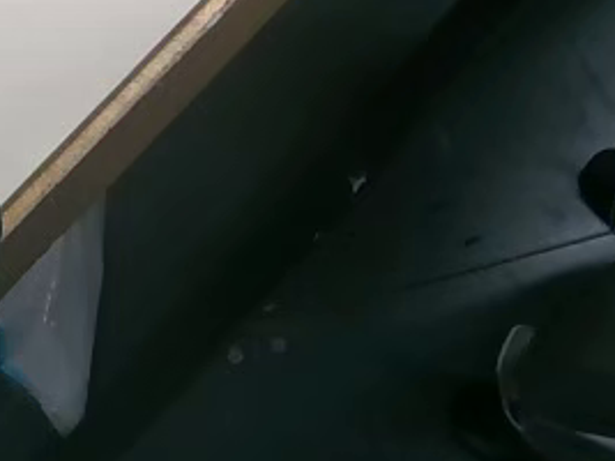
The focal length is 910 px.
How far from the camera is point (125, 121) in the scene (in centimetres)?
12.8

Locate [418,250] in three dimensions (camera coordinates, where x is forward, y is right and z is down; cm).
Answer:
(88.2, 10.3, 1.7)

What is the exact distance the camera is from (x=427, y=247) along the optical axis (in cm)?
88.3

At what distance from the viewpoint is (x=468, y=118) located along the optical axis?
2.983 ft

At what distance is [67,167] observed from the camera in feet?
0.41

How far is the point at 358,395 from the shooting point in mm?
858

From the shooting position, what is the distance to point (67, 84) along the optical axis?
0.13 meters

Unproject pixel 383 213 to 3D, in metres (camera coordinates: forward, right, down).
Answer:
(0.892, 0.071, -0.018)

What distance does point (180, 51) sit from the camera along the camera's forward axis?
13.0 centimetres

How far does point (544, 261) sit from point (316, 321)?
0.713 feet

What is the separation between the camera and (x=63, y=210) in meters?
0.13

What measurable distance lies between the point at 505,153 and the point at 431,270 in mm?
136

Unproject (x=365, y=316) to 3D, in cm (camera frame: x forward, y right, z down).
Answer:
(87.3, 5.2, 7.9)

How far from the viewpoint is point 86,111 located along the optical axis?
12.7 centimetres
